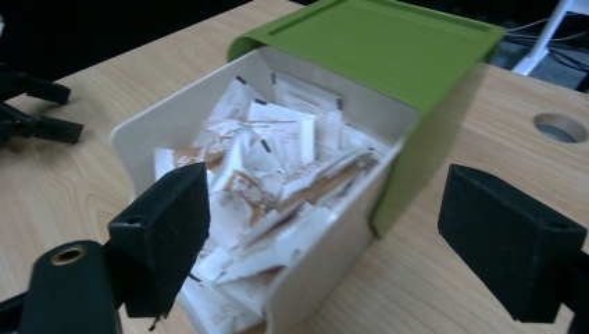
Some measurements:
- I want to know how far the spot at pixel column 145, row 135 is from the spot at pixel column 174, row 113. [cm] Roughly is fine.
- ~2 centimeters
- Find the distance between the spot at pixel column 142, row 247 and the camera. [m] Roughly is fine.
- ~0.06 meters
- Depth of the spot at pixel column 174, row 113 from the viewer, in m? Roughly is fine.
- ~0.20 meters
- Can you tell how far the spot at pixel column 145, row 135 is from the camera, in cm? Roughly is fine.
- ~19 centimeters
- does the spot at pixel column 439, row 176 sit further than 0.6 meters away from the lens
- nope
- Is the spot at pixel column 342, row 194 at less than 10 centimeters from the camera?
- nope
